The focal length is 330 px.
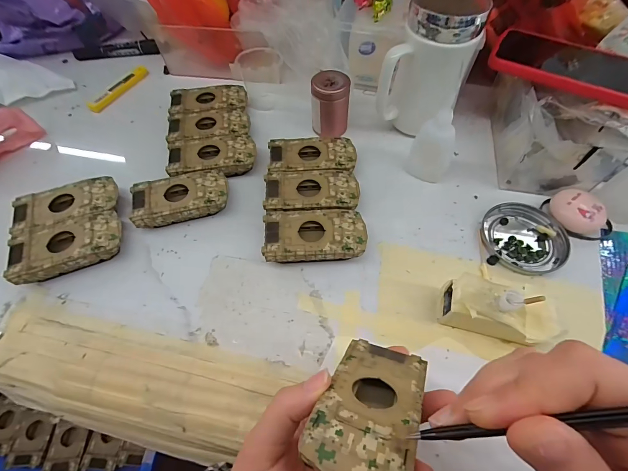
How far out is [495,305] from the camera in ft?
0.844

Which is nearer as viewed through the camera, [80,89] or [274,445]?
[274,445]

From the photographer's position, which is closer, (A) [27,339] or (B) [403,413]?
(B) [403,413]

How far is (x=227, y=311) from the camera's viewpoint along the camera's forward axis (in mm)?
294

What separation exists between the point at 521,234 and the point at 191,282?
331mm

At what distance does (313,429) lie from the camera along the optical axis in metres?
0.151

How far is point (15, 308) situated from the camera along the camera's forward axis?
11.76 inches

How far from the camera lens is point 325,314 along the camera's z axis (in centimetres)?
29.1

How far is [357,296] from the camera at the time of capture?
0.978 feet

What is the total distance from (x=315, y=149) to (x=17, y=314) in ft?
1.075

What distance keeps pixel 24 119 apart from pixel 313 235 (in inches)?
15.69

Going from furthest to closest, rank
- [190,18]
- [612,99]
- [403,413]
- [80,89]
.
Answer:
[80,89] > [190,18] > [612,99] > [403,413]

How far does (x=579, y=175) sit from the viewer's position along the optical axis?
0.334m

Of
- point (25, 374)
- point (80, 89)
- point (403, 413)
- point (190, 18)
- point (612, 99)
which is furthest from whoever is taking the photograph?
point (80, 89)

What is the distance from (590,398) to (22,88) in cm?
66.2

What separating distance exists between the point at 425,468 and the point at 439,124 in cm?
28.8

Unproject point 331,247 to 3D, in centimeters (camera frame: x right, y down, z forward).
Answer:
(1.7, 1.1, 30.0)

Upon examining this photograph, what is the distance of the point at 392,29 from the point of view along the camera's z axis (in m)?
0.394

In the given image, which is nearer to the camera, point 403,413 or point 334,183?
point 403,413

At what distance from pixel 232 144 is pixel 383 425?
0.320 meters

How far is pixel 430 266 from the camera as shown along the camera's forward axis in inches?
12.39

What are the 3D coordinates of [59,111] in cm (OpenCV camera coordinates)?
(-34.8, -17.0, 44.6)

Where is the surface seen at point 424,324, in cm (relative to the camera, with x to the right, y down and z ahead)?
(9.6, 7.8, 28.4)
